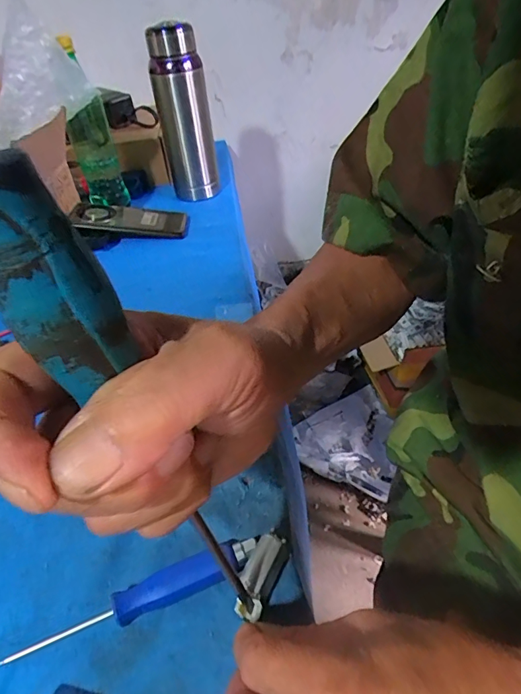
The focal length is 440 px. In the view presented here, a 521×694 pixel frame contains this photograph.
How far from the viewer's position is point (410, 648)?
7.23 inches

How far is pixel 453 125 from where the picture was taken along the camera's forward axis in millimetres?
258

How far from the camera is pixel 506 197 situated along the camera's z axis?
0.707 feet

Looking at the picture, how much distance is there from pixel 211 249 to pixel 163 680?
0.481 m

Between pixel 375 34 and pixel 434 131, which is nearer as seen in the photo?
pixel 434 131

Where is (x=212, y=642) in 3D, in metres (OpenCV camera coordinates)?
(-0.028, 0.169, 0.250)

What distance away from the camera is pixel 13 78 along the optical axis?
0.535m

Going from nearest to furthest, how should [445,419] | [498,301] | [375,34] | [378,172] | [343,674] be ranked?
[343,674] → [498,301] → [378,172] → [445,419] → [375,34]

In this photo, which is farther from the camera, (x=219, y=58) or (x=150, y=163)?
(x=219, y=58)

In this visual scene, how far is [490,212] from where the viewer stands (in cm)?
21.9

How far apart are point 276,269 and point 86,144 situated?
0.533m

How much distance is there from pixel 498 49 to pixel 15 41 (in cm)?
56.2

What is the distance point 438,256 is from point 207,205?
481mm

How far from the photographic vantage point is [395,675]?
0.174 meters

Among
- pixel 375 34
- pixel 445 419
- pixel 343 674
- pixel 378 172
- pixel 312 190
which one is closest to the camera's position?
pixel 343 674

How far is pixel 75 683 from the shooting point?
240 millimetres

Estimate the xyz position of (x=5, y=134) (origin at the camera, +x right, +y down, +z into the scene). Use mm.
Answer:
(-328, -274, 561)

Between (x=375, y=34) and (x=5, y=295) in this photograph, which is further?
(x=375, y=34)

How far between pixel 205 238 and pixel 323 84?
1.769 ft

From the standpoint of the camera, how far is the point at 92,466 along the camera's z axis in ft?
0.389

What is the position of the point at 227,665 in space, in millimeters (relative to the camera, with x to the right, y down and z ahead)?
(-18, 176, 241)

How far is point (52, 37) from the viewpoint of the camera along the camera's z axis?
555 mm

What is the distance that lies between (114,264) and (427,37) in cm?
43.6
